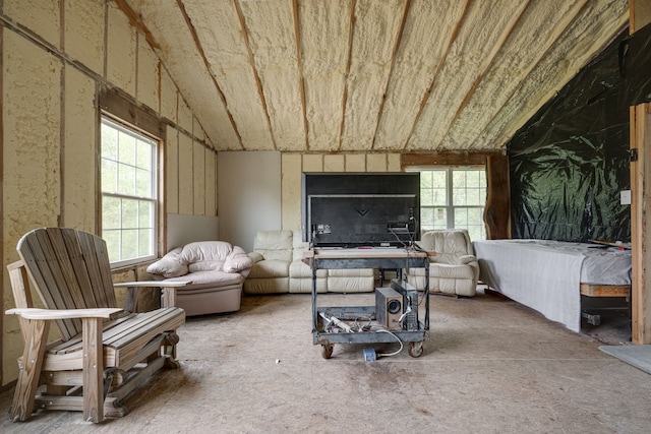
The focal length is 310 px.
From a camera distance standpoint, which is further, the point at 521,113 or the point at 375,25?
the point at 521,113

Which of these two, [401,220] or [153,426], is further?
[401,220]

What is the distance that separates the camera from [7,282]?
6.39 ft

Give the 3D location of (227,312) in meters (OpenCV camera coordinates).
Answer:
(-1.13, 1.10, 3.60)

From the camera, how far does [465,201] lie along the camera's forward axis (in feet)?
18.5

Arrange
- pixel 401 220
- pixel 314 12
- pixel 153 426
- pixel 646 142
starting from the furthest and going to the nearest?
1. pixel 314 12
2. pixel 646 142
3. pixel 401 220
4. pixel 153 426

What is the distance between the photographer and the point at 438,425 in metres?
1.56

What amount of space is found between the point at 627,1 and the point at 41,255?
5412 mm

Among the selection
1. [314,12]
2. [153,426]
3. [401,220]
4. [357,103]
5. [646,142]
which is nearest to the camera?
[153,426]

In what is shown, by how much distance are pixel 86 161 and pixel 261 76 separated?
7.44 ft

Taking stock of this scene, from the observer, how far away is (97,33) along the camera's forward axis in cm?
270

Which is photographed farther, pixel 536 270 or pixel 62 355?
pixel 536 270

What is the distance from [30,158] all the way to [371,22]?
3273 millimetres

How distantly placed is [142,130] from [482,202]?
17.4 ft

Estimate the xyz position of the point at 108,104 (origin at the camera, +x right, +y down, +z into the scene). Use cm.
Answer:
(-196, -102, 283)

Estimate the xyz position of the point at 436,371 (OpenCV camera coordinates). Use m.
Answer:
(0.76, 1.05, 2.13)

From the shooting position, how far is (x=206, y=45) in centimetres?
356

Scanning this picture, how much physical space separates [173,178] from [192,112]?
1156 millimetres

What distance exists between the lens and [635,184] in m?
2.62

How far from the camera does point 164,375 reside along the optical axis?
6.92 ft

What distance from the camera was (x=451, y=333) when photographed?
2.86 m

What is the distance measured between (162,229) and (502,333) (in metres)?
3.83

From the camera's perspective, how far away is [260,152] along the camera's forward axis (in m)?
5.56
